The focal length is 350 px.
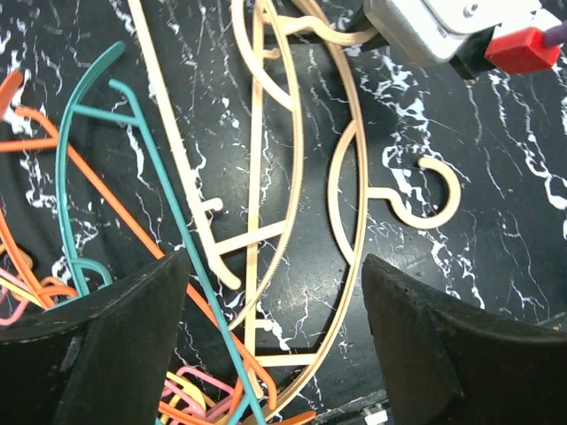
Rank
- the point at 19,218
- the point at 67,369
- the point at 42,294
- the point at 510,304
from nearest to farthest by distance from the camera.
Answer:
the point at 67,369, the point at 42,294, the point at 19,218, the point at 510,304

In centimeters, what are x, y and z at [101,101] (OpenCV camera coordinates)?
(-16.0, -10.3, 31.3)

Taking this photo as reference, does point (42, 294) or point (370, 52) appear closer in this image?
point (42, 294)

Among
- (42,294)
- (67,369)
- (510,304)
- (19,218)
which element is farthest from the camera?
(510,304)

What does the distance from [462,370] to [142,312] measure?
83mm

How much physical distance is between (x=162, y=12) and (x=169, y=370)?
0.328 metres

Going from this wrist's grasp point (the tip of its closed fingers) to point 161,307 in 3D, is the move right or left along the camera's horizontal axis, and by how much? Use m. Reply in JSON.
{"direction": "left", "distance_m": 0.037}

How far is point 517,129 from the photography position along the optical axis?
34.3cm

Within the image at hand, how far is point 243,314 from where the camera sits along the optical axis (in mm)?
300

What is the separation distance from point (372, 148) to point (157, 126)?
0.661 feet

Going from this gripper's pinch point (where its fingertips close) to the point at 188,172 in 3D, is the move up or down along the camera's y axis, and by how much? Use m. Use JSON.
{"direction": "up", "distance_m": 0.056}

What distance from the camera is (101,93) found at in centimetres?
31.3

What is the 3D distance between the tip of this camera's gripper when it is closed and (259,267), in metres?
0.174

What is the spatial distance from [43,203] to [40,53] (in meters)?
0.135

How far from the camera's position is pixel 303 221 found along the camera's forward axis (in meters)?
0.324

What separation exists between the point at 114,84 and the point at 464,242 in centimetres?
35.4

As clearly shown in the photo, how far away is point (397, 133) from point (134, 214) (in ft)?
0.846

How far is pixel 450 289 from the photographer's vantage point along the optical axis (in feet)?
1.096

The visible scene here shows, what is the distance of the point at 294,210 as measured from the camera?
274 mm

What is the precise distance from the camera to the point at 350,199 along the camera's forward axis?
1.076 feet

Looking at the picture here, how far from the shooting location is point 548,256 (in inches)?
13.48

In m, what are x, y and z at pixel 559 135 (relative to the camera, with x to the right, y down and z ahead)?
(0.285, -0.081, 0.346)

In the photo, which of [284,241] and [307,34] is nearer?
[284,241]

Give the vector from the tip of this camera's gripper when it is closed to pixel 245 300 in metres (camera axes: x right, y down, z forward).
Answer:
(-0.025, 0.055, 0.152)

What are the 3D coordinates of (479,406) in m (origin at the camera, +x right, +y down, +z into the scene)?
(0.038, 0.036, 0.065)

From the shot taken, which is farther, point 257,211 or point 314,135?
point 314,135

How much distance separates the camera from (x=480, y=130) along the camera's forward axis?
0.340m
